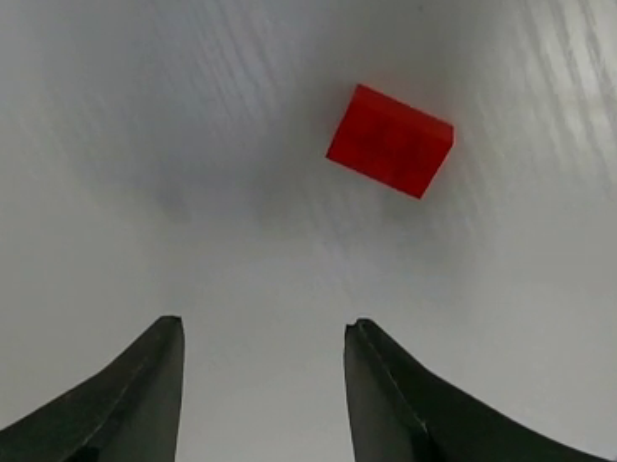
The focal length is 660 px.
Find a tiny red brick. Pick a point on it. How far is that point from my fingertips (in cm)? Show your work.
Where the fingertips would meet: pixel (262, 332), depth ≈ 14.9 cm
Tiny red brick: pixel (399, 145), depth ≈ 14.5 cm
Forward = object depth - fingertip depth = 14.5 - 14.9 = -0.4 cm
Right of the fingertips ≈ 3.0 cm
Down from the fingertips ≈ -4.1 cm
Total distance = sqrt(forward^2 + right^2 + down^2) = sqrt((-0.4)^2 + 3.0^2 + (-4.1)^2) = 5.1 cm
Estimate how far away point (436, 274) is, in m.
0.17
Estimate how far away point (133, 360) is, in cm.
11.6
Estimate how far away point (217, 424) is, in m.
0.22
